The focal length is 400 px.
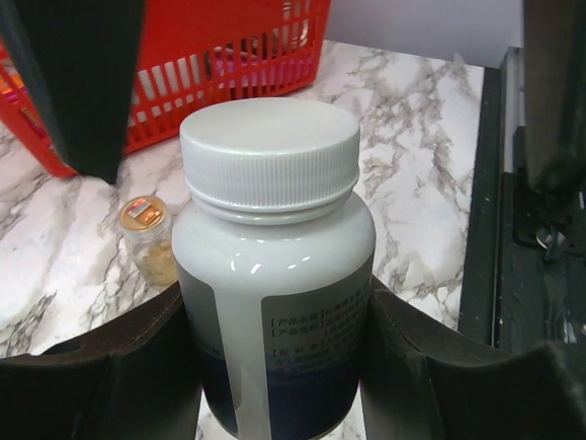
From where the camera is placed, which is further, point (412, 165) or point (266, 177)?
point (412, 165)

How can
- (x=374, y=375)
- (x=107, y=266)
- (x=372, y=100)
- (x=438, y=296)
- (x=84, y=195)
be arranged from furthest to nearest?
1. (x=372, y=100)
2. (x=84, y=195)
3. (x=107, y=266)
4. (x=438, y=296)
5. (x=374, y=375)

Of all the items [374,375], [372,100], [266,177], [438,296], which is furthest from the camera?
[372,100]

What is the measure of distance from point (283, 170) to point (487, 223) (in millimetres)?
431

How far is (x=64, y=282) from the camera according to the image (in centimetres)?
39.5

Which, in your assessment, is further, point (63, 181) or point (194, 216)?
point (63, 181)

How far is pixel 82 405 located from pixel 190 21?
43.7cm

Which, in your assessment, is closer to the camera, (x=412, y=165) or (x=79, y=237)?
(x=79, y=237)

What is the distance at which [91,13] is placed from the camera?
0.082 metres

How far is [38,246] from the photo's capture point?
0.422 m

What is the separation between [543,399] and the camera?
1.38 inches

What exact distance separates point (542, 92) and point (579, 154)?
0.040ft

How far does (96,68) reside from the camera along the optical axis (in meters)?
0.084

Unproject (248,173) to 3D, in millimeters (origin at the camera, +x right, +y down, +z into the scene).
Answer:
(-8, -8, 73)

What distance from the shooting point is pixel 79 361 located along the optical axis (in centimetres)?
6.3

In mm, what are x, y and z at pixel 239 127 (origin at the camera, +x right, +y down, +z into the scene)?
(-11, -19, 83)

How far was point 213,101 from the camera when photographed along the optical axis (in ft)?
1.687

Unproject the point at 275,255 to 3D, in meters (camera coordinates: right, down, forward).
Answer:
(-0.003, 0.007, 0.080)

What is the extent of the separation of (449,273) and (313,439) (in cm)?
32.3

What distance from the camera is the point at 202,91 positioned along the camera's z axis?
0.494 m

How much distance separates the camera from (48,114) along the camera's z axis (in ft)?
0.251

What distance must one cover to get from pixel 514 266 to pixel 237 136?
16.01 inches

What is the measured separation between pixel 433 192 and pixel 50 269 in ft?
1.399
